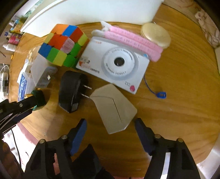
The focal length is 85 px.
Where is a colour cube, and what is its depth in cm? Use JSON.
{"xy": [63, 45], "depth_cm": 7.2}
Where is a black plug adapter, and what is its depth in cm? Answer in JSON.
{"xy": [71, 90], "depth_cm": 10.4}
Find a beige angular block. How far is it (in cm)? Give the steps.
Location: (114, 107)
Edge pixels: (103, 85), (125, 128)
Size in pixels = sqrt((125 - 103)**2 + (128 - 85)**2) = 48 px
True size ~ 5.9 cm
Distance = focal length * true size / size in pixels = 85 * 5.9 / 48 = 10.4 cm
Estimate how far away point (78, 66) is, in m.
0.105
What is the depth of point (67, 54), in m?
0.087
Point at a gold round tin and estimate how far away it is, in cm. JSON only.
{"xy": [156, 35], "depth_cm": 9.0}
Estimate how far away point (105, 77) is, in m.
0.102
